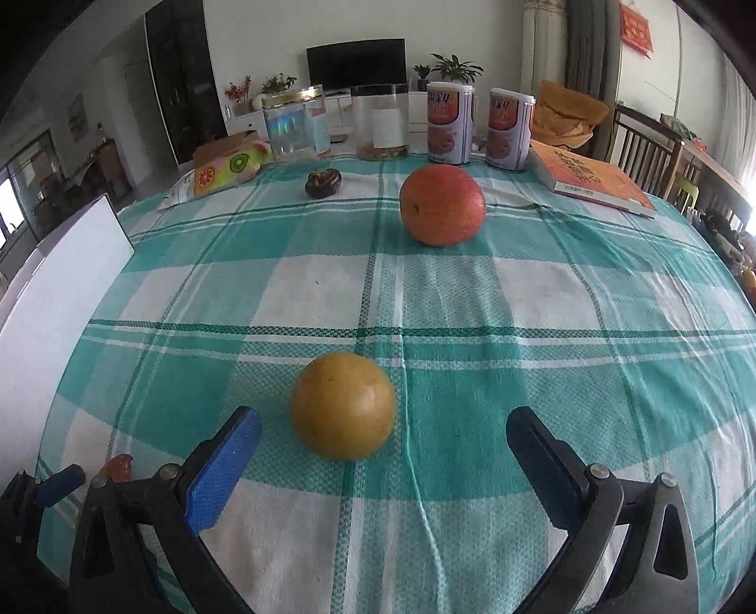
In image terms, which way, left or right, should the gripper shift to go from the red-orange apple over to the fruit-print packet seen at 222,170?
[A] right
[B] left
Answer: [B]
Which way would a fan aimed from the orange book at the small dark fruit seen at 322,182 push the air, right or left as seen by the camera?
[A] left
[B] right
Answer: [A]
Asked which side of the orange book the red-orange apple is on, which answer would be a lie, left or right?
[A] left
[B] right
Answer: [B]
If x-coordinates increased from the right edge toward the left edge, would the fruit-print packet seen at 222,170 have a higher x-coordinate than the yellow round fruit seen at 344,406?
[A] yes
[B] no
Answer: [A]
